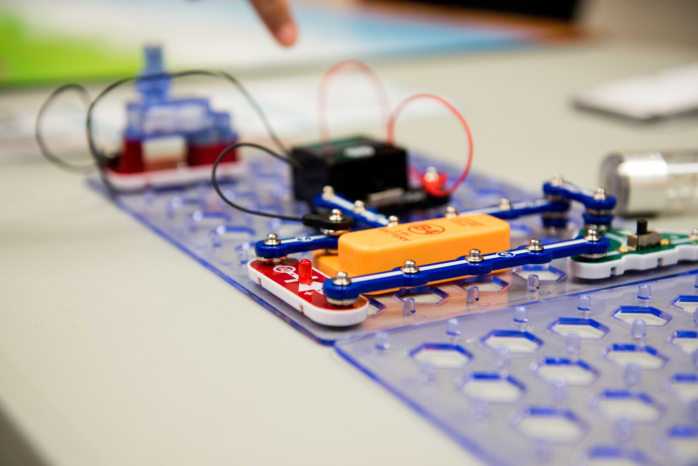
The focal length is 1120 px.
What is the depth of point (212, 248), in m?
0.528
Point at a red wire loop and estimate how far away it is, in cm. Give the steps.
Location: (442, 179)
Opposite edges: (410, 95), (456, 188)
Size in pixels = √((456 − 410)² + (188 − 95)²) = 104 px
Physical size ≈ 5.3 cm
Depth = focal length × physical size / size in pixels = 1120 × 5.3 / 104 = 57.1 cm
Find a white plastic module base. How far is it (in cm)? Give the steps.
Location: (172, 176)
Opposite edges: (111, 183), (245, 167)
Size in pixels = √((245 − 111)² + (183 − 167)²) = 135 px
Physical size ≈ 7.3 cm
Depth = focal length × physical size / size in pixels = 1120 × 7.3 / 135 = 60.6 cm
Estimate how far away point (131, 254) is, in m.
0.525
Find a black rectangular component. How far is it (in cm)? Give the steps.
Location: (349, 168)
Opposite edges: (293, 171), (406, 165)
Size in pixels = √((406 − 293)² + (171 − 165)²) = 113 px
Physical size ≈ 5.8 cm
Depth = focal length × physical size / size in pixels = 1120 × 5.8 / 113 = 57.5 cm
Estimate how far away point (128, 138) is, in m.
0.602
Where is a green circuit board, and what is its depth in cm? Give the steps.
Location: (625, 249)
Opposite edges: (573, 257), (697, 242)
Size in pixels = √((697 − 573)² + (257 − 242)²) = 125 px
Physical size ≈ 5.6 cm
Depth = focal length × physical size / size in pixels = 1120 × 5.6 / 125 = 50.2 cm
